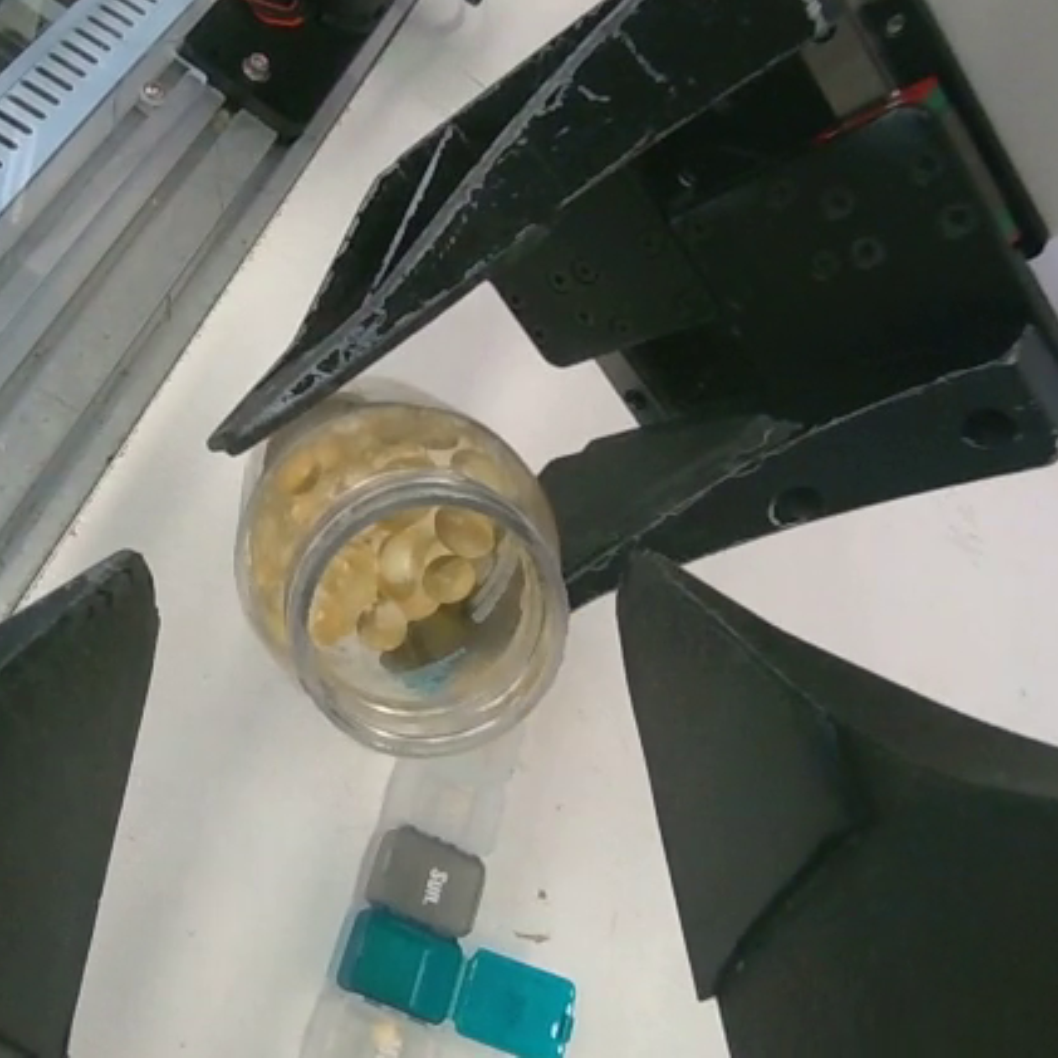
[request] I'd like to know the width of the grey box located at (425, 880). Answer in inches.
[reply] 1.1 inches
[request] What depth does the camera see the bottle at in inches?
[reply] 4.8 inches
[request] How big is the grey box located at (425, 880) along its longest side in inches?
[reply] 1.6 inches
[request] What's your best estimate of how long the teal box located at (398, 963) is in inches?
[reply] 1.6 inches
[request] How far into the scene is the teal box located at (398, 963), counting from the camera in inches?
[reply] 12.9 inches
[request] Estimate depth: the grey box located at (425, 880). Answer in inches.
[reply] 13.5 inches
